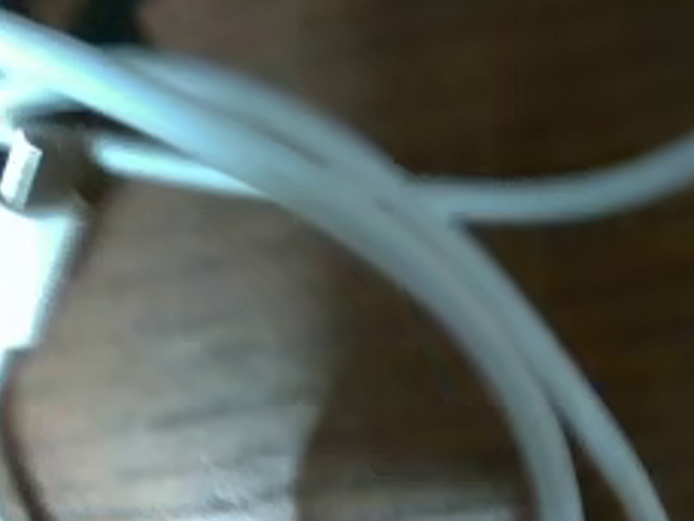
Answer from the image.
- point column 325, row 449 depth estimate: 10.8 cm.
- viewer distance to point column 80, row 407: 11.2 cm.
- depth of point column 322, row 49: 10.2 cm.
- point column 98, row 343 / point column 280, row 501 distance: 2.7 cm.
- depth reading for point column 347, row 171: 10.0 cm.
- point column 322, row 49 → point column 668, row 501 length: 5.9 cm.
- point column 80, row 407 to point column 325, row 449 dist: 2.9 cm.
